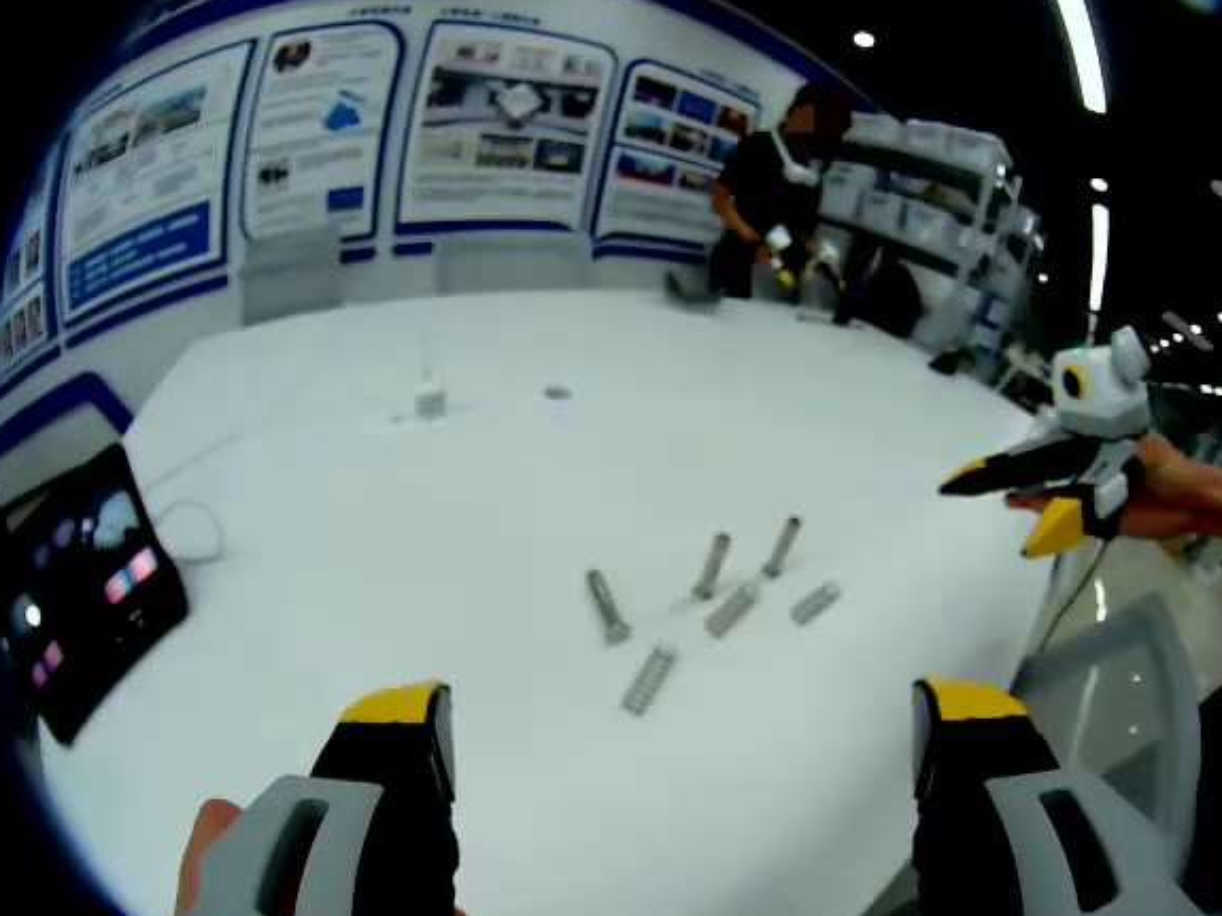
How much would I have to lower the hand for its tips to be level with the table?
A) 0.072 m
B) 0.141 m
B) 0.141 m

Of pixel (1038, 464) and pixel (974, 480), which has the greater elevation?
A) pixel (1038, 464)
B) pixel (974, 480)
A) pixel (1038, 464)

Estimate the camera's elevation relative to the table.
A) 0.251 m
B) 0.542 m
A) 0.251 m

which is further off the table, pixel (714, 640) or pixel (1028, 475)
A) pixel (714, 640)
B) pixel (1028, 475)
B) pixel (1028, 475)

